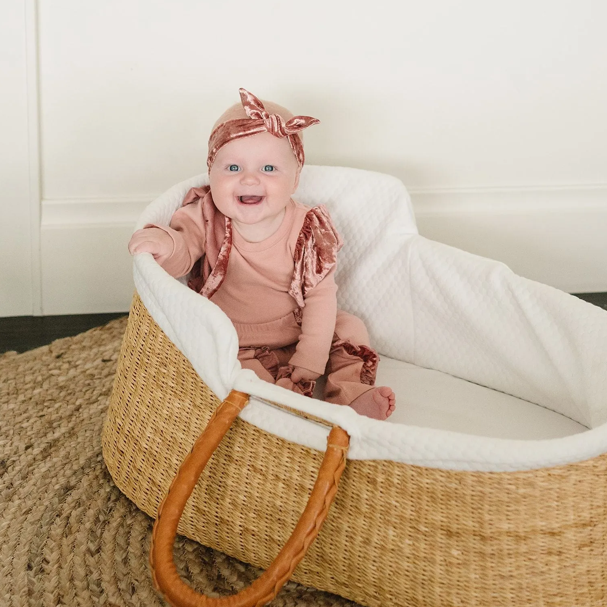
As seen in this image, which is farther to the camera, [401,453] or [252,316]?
[252,316]

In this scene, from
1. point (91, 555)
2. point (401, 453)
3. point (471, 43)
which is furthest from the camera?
point (471, 43)

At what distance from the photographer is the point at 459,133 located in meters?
1.68

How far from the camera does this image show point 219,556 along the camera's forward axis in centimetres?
106

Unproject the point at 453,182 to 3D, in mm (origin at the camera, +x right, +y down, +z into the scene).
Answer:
(335, -271, 1732)

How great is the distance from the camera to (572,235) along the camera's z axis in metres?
1.82

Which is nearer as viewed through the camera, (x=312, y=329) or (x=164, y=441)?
(x=164, y=441)

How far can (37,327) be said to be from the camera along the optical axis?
160 centimetres

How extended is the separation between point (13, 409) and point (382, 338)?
65 centimetres

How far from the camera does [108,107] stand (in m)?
1.52

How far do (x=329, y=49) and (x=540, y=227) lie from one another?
2.13ft

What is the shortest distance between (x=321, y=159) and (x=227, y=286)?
1.59ft

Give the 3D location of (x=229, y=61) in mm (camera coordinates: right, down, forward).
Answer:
(-145, -474, 1513)

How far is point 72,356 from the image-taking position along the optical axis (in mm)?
1474

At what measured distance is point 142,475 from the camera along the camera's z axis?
42.9 inches

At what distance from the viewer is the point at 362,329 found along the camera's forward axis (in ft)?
4.36

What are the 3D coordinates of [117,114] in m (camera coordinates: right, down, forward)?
(-0.37, -0.37, 1.53)

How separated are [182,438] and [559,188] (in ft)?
3.77

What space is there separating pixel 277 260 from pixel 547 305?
1.42ft

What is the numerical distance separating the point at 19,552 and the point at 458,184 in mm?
1176

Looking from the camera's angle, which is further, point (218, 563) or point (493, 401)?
point (493, 401)

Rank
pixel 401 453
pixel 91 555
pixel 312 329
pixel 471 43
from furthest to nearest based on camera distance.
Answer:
1. pixel 471 43
2. pixel 312 329
3. pixel 91 555
4. pixel 401 453

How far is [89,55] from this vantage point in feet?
4.81
